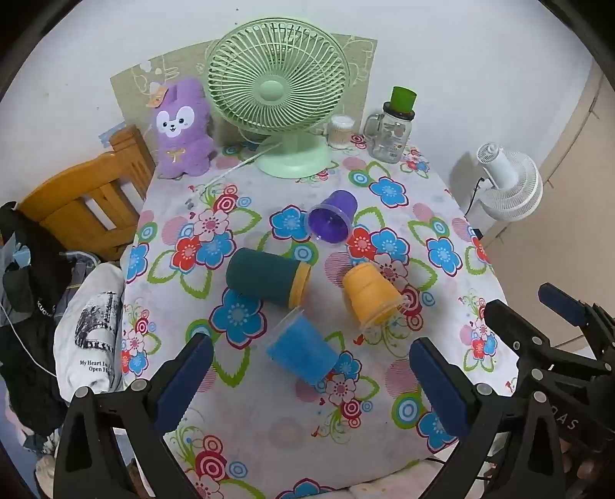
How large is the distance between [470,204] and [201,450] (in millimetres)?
983

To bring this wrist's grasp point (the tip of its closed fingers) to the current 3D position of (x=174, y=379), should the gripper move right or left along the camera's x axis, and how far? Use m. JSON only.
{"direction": "left", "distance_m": 0.052}

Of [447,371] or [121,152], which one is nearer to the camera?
[447,371]

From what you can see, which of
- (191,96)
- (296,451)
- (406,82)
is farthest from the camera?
(406,82)

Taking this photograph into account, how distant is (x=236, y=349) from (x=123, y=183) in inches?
22.83

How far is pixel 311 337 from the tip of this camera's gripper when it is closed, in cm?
13.2

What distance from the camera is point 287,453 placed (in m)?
0.237

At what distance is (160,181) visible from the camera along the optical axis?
1.477ft

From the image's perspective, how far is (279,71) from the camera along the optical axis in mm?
225

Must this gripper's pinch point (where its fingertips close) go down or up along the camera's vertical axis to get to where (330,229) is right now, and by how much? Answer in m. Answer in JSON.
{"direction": "up", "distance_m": 0.097}

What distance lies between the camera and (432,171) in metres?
0.511

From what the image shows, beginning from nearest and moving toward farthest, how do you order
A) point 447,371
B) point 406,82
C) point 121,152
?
point 447,371, point 121,152, point 406,82

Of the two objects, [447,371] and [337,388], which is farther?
[337,388]

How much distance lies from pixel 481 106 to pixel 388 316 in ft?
2.496

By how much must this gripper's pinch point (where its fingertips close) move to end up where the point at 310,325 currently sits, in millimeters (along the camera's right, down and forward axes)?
(2, 32, 134)

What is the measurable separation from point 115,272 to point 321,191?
1.951ft

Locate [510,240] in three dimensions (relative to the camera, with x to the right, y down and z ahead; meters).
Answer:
(1.191, -0.160, 1.015)

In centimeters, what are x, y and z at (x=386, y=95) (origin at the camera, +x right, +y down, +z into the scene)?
(19.7, -44.1, 46.3)

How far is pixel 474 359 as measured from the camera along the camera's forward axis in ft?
0.981

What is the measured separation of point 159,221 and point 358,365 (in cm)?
44.1

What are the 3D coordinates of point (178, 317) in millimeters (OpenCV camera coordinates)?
(-199, 76, 315)

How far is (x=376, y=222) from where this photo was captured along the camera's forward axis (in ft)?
1.364

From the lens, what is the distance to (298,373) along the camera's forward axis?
0.255 m

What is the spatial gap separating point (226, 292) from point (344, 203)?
225mm

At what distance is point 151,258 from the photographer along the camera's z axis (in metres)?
0.358

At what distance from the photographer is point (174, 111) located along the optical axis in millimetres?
339
